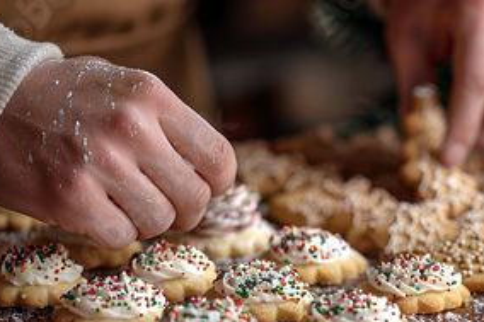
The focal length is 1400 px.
Seen from the camera, the sprinkle-topped cookie located at column 115, row 299 lies at a depth of 0.558 metres.
As the crow flies, the sprinkle-topped cookie located at column 115, row 299 to the point at column 363, row 321 is 0.101 metres.
In camera coordinates, the point at column 184, row 270 has a depth of 0.605 metres.
The camera's distance to the point at column 97, row 80 comes out to 0.562 metres.
The estimated depth of the point at column 115, row 215 from the camera is 0.566 metres.
The real-world distance between the point at column 115, row 215 and the point at column 97, row 80 is approximately 0.055 metres.
